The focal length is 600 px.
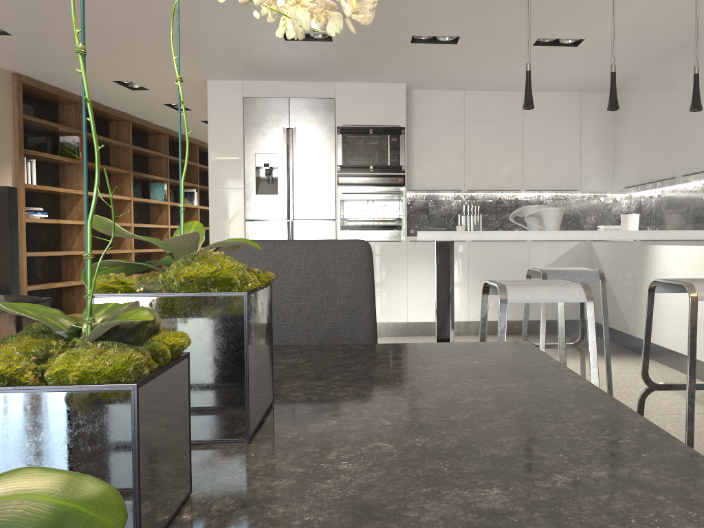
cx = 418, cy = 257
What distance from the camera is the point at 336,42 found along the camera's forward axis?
469 cm

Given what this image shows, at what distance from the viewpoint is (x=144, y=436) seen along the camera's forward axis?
0.38m

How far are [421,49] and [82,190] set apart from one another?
4056 mm

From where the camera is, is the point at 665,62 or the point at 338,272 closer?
the point at 338,272

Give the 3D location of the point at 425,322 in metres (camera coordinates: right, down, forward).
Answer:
(0.07, 0.65, 6.04)

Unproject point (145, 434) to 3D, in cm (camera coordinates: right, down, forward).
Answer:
(-17, 11, 38)

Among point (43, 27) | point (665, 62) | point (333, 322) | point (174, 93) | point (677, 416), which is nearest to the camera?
point (333, 322)

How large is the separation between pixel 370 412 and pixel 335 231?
208 inches

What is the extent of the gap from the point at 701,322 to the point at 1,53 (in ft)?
18.9

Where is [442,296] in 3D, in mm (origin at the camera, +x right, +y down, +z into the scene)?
(101, 164, 2569)

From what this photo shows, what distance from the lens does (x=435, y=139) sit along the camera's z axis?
244 inches

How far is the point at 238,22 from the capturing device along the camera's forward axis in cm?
425

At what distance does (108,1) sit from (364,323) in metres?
3.57

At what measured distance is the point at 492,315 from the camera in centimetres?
605

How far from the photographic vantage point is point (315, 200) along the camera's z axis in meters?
5.89

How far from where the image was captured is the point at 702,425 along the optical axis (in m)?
3.12

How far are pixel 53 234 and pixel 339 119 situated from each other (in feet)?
10.9

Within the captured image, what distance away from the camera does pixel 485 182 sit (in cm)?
626

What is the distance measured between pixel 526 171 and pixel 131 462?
20.2 ft

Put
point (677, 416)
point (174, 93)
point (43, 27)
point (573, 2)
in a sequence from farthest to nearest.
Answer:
point (174, 93)
point (43, 27)
point (573, 2)
point (677, 416)

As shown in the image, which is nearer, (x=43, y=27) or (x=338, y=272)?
(x=338, y=272)

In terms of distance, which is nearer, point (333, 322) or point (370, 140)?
point (333, 322)

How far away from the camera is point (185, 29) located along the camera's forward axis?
440cm
